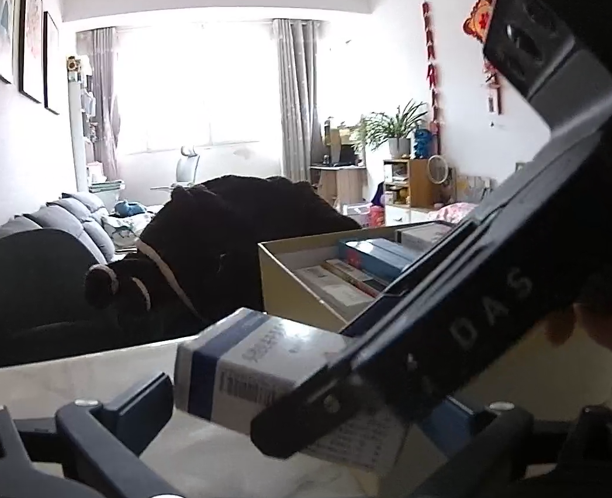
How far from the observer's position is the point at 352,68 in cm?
454.0

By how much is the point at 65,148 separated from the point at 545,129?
141.35 inches

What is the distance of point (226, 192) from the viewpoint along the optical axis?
3.573 feet

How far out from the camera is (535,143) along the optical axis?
251.9 cm

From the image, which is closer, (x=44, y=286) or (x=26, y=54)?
(x=44, y=286)

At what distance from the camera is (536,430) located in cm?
8.9

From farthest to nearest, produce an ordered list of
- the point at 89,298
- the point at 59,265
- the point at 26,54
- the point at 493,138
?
the point at 493,138 > the point at 26,54 > the point at 59,265 > the point at 89,298

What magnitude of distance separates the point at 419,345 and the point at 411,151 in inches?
146.07

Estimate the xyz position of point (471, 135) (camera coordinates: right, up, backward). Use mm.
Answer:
(1252, 873, -3067)

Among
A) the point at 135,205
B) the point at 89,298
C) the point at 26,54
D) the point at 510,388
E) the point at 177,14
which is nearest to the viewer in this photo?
the point at 510,388

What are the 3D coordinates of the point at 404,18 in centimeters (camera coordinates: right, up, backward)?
(89.5, 210.6, -350.0)

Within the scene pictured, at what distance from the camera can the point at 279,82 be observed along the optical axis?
4.855m

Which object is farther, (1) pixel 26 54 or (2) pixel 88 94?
(2) pixel 88 94

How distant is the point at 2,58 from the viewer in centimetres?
136.3

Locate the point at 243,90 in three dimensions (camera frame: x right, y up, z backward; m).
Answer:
(-0.717, 1.849, -4.820)

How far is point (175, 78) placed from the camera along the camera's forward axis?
14.797 feet

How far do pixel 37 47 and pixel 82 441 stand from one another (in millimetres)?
2752

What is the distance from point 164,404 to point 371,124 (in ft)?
12.760

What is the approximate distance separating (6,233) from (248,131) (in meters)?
3.988

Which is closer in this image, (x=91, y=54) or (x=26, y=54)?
(x=26, y=54)

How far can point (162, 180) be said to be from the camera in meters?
4.707

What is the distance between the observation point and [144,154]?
460.4 cm

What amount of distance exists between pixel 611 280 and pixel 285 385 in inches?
4.29
